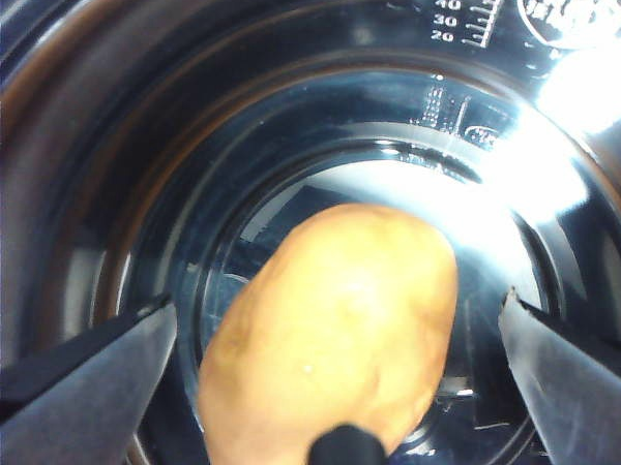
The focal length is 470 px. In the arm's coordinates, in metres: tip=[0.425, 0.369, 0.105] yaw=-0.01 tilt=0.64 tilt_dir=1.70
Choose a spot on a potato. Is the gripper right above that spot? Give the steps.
Potato: at (331, 331)
Where the gripper would land: (339, 305)
Error right in the picture ≈ 0.001 m
Error up in the picture ≈ -0.007 m
Picture right, in the arm's axes = (cos(yaw), sin(yaw)) = (cos(-0.01), sin(-0.01)) = (1.000, -0.010)
Picture up, in the arm's axes = (-sin(yaw), cos(yaw)) = (0.010, 1.000)
Move = error right × picture right + error up × picture up = 0.001 × (1.000, -0.010) + (-0.007) × (0.010, 1.000) = (0.001, -0.007) m
Target = tip + move = (0.425, 0.369) + (0.001, -0.007) = (0.426, 0.362) m
Length of the move = √(0.001² + (-0.007)²) = 0.007 m
Lined up (within 0.02 m)? 0.007 < 0.02, so yes
